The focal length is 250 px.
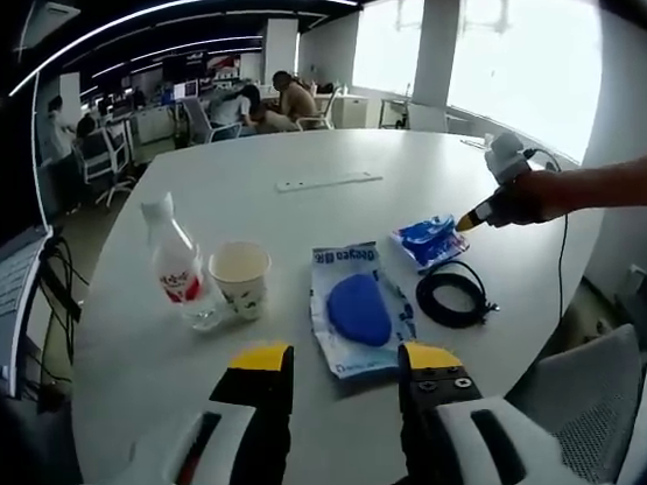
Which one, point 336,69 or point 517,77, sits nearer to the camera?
point 517,77

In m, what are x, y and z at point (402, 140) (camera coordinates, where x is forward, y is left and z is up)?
(1.066, -0.373, 0.492)

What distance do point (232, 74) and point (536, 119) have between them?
6.357m

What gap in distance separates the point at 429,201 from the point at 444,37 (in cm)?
300.4

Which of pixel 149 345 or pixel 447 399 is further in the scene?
pixel 149 345

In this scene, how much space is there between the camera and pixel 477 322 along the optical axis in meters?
0.285

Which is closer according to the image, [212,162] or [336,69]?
[212,162]

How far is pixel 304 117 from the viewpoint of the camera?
242.2 centimetres

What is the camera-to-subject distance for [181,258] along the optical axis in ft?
0.684

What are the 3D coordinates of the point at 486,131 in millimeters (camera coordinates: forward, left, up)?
(2020, -1730, 1209)

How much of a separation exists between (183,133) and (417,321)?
5.024m

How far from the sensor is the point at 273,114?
2.371 meters

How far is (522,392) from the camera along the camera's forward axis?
7.38 inches

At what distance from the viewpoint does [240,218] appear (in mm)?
474

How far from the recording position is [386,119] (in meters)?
3.001

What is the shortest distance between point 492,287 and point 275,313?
1.131 ft

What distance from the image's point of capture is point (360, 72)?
3.749m

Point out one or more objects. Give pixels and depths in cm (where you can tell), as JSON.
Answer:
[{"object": "paper cup", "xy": [240, 276]}, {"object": "long white strip", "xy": [329, 181], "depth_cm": 62.3}, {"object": "big round white table", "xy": [350, 211], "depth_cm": 50.7}, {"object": "black coiled cable", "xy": [452, 295]}, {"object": "flat blue-and-white packet", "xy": [358, 308], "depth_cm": 30.1}, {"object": "red label", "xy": [183, 287], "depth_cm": 22.0}]
